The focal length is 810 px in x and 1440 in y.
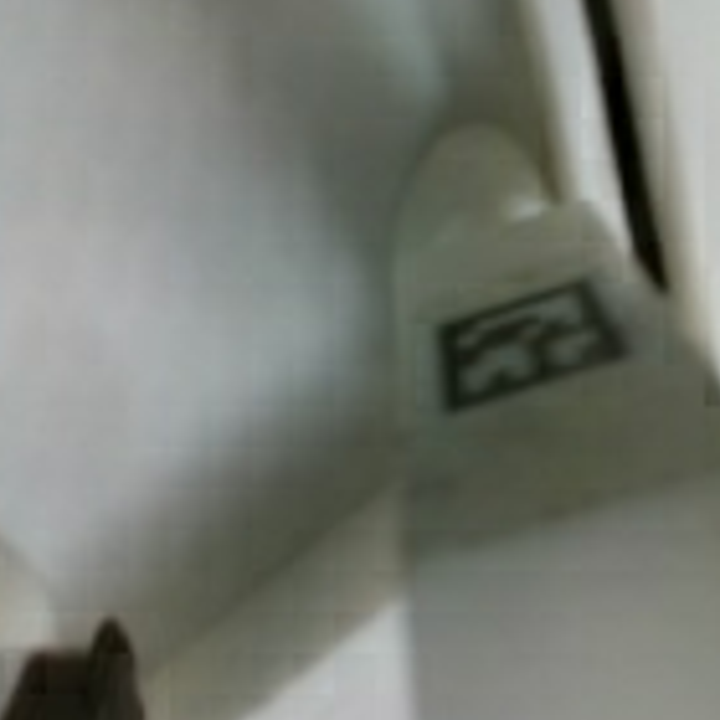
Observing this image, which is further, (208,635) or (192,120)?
(208,635)

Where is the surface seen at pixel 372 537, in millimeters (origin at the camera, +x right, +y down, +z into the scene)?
(3, 20, 164)

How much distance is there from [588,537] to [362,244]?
0.094 meters

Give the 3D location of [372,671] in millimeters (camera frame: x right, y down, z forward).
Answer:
(2, 32, 151)

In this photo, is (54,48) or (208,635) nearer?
(54,48)

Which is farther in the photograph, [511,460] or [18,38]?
[18,38]

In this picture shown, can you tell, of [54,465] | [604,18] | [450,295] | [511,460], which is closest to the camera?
[511,460]

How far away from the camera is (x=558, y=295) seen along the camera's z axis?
4.09 inches

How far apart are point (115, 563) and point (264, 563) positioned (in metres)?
0.030

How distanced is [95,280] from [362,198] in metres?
0.052

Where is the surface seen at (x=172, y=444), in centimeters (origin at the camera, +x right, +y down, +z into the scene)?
(-3.8, 0.9, 16.9)

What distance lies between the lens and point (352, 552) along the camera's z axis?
6.51 inches

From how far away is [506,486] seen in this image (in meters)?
0.077

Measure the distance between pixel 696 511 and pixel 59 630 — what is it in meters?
0.143

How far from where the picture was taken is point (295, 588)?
0.169 meters

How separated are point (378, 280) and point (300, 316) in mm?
16

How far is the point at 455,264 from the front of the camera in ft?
0.397

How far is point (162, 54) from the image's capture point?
0.494 feet

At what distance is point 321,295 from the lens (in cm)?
16.2

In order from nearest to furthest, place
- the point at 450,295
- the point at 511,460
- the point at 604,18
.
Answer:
the point at 511,460 → the point at 450,295 → the point at 604,18

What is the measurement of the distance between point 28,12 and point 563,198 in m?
0.096

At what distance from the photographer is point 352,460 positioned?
0.557 ft

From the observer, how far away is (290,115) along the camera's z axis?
0.504 feet
